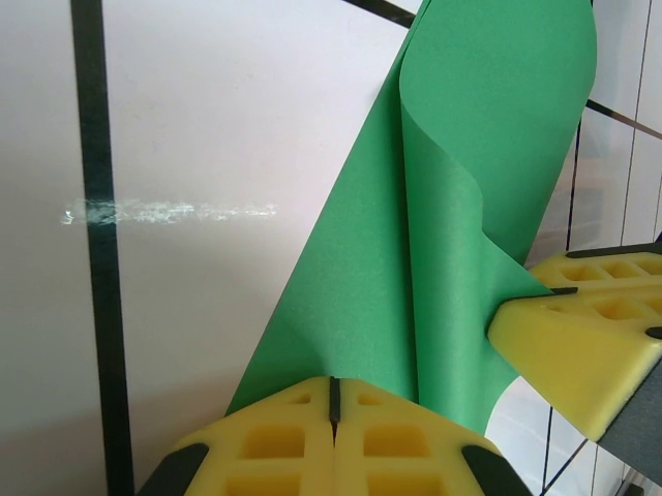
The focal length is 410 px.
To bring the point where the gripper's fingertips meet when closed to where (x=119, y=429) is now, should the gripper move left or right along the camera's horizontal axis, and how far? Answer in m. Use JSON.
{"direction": "left", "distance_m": 0.035}

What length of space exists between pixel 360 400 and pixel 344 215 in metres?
0.040

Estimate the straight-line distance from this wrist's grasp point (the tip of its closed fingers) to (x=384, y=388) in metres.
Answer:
0.020

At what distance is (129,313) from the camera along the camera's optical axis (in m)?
0.065

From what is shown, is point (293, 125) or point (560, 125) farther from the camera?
point (560, 125)

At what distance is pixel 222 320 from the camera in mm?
76

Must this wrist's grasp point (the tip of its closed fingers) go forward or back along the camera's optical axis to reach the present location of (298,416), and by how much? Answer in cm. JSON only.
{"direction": "back", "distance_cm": 2.1}

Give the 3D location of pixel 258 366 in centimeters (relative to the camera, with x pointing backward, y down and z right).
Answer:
(-8.2, 2.3, -1.4)

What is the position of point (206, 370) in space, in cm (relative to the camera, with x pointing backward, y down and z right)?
(-7.5, 2.2, -2.3)

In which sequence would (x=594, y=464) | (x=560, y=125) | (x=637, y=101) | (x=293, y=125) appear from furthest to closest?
1. (x=594, y=464)
2. (x=637, y=101)
3. (x=560, y=125)
4. (x=293, y=125)

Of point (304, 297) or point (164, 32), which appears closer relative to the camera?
point (164, 32)

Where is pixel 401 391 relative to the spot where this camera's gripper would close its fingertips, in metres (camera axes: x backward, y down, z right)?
(-0.020, 0.005, 0.019)

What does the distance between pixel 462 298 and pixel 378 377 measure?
1.18 inches

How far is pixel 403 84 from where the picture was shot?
3.97 inches

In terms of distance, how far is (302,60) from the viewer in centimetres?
8.1

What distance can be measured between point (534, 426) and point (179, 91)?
209 millimetres

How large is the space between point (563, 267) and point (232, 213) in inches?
4.41

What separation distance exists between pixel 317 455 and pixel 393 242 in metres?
0.057

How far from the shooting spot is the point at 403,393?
115 mm

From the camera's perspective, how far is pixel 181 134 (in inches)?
2.63

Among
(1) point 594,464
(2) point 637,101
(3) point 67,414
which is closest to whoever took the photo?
(3) point 67,414

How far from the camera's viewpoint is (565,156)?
0.179 metres

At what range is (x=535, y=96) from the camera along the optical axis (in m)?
0.151

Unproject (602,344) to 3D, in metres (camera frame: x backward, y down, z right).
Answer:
(-0.104, 0.024, 0.070)

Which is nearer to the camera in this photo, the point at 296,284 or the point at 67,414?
the point at 67,414

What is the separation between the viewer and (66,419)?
0.060 metres
